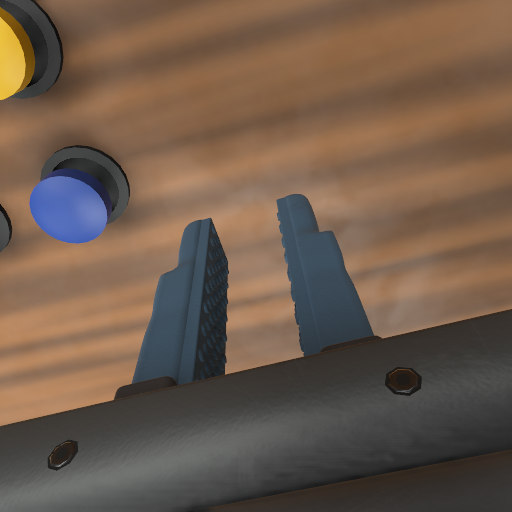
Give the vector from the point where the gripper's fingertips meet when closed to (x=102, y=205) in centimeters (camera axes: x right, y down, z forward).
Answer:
(-5.9, -1.1, 1.8)

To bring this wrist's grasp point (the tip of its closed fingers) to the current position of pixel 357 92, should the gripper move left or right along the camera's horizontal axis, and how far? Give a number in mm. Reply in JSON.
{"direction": "right", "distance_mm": 43}

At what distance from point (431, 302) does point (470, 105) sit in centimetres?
10.6

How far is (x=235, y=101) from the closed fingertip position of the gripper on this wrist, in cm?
6.0

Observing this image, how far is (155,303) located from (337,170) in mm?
114

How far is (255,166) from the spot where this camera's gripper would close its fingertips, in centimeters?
4.9

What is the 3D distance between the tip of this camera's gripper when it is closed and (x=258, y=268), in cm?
6.9

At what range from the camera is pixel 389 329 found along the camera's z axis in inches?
9.71

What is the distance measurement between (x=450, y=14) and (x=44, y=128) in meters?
0.167

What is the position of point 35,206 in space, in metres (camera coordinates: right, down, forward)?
(-0.087, -0.020, 0.169)

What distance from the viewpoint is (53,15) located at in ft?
0.514

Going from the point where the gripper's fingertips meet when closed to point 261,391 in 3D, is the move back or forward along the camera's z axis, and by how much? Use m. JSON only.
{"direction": "back", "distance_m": 0.090}

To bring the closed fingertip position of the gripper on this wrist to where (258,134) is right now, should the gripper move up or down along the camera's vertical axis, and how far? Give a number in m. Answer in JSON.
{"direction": "up", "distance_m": 0.043}

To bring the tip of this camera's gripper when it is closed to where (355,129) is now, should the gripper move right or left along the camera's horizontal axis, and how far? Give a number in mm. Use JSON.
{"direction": "right", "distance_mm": 44}

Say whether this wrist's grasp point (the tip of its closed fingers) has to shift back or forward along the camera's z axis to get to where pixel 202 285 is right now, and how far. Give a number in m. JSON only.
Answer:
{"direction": "back", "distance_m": 0.038}

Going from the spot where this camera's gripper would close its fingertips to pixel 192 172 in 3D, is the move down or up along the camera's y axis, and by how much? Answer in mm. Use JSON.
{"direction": "up", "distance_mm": 29}

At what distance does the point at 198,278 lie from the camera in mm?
118

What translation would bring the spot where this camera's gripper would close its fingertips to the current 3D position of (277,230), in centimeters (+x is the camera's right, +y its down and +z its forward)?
(1.2, -0.4, 5.6)

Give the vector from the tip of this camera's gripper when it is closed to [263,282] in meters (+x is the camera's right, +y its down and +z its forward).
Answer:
(0.006, 0.023, 0.073)

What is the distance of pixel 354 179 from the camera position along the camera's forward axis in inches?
7.71
